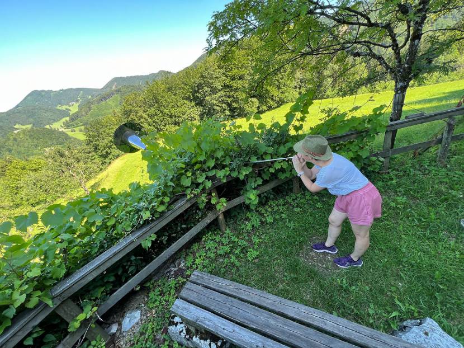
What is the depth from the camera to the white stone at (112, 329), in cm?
234.0
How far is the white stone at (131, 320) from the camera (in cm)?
239.5
